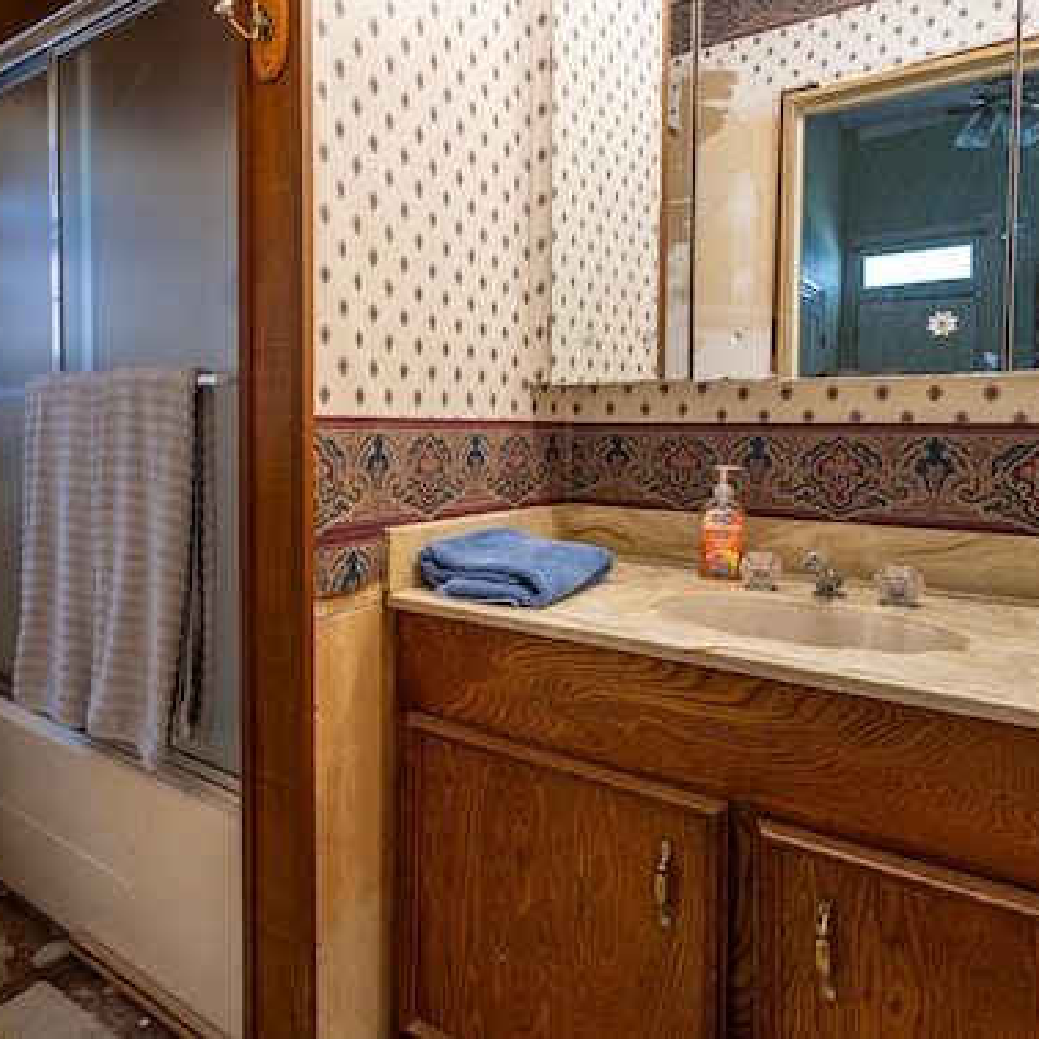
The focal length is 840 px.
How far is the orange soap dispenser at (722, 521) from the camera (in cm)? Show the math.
Endpoints: (722, 463), (722, 579)
Actual span ~ 18.4 cm
Span in the image = 579 - 463 = 116 px
Distance from the camera = focal length * actual span / span in the image = 840 * 18.4 / 116 = 133.2 cm
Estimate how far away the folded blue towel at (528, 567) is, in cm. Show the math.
Endpoints: (419, 554), (606, 577)
Actual span ~ 26.9 cm
Span in the image = sqrt((606 - 419)**2 + (577 - 554)**2) = 188 px
Distance from the camera = focal length * actual span / span in the image = 840 * 26.9 / 188 = 120.2 cm
